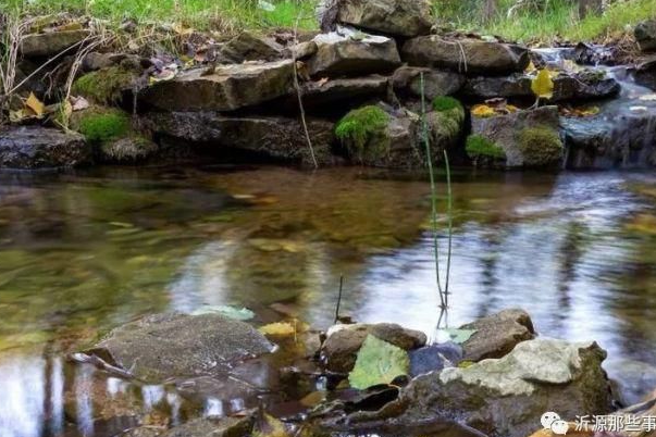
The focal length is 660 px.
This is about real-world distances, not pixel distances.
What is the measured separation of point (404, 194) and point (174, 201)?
5.37 feet

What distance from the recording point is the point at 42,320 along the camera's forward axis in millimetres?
2377

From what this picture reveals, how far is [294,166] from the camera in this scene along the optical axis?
6119mm

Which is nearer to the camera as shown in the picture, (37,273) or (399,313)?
(399,313)

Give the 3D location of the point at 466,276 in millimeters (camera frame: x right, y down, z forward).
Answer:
(621, 262, 2969)

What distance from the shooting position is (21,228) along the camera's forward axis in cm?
378

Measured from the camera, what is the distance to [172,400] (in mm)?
1790

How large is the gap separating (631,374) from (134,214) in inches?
122

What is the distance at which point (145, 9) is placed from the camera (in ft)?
23.4

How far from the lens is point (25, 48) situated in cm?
626

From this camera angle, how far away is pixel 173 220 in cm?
404

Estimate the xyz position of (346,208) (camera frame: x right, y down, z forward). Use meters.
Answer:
(0.12, -0.07, 4.37)

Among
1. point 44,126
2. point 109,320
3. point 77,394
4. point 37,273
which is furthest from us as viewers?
point 44,126

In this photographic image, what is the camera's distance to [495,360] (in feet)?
5.79

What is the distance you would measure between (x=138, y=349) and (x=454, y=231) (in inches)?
88.1

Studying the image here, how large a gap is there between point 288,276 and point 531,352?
54.1 inches

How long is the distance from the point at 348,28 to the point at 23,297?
15.8ft

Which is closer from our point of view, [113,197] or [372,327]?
[372,327]

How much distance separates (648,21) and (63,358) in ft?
25.5

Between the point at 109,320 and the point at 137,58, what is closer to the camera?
the point at 109,320

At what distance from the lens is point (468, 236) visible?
146 inches

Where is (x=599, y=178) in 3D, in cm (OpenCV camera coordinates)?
(235, -34, 571)

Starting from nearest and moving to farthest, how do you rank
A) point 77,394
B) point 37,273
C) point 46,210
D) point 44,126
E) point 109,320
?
point 77,394
point 109,320
point 37,273
point 46,210
point 44,126
